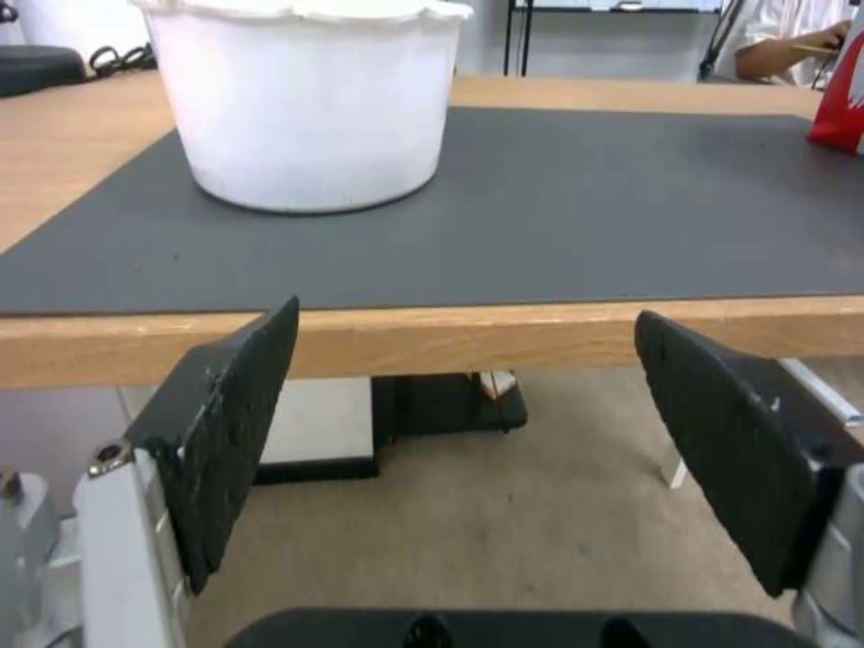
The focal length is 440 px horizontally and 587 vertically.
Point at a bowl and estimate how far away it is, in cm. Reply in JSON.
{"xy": [307, 108], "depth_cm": 25.6}
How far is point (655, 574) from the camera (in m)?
1.005
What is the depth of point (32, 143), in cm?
39.1
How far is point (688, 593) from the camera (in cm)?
98.1
